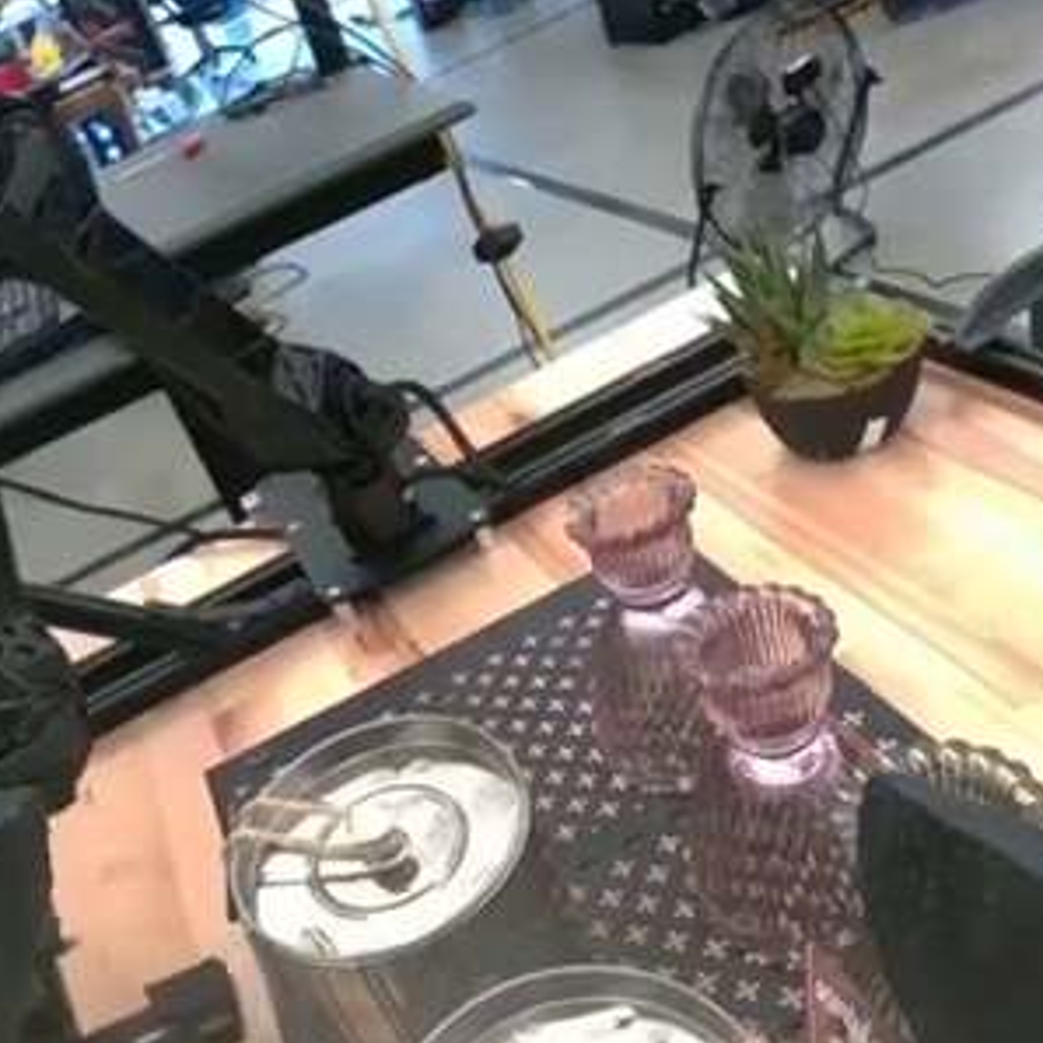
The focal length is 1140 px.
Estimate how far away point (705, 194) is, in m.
2.76
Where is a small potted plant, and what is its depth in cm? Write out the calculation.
Pixel: (831, 341)
Opposite edges: (717, 283), (906, 416)
Apparent size = sqrt((906 - 717)^2 + (416 - 283)^2) = 231 px
True size ≈ 14.0 cm
Distance = focal length * true size / apparent size = 1140 * 14.0 / 231 = 69.1 cm
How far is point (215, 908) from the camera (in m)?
0.60
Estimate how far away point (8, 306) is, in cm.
142.8
